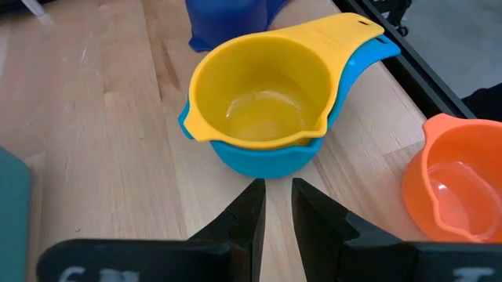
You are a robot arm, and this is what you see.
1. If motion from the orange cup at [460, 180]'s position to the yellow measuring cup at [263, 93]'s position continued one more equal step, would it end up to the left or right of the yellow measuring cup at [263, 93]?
Left
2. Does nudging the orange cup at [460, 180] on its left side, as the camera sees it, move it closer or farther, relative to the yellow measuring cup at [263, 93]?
Farther
